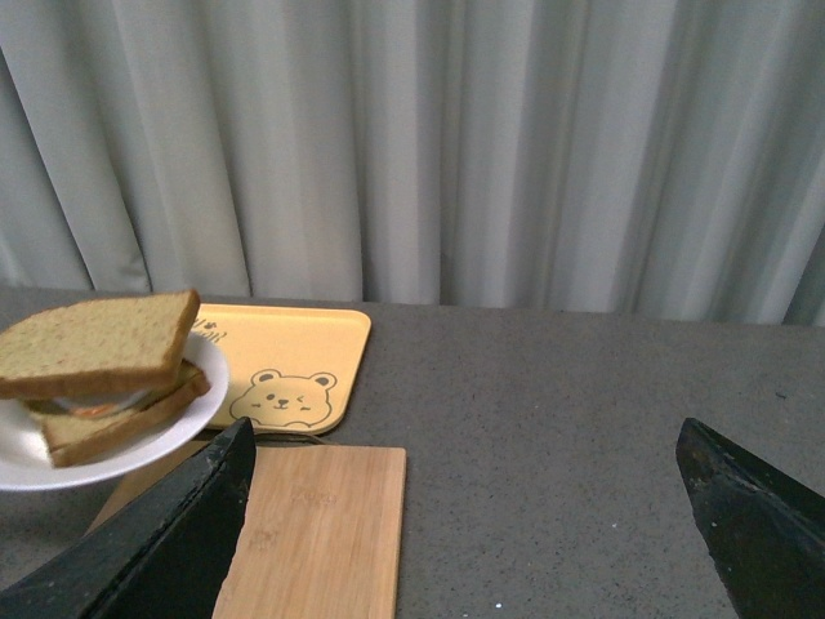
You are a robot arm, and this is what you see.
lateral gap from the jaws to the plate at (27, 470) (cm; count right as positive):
-27.8
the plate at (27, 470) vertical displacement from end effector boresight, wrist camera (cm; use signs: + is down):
20.1
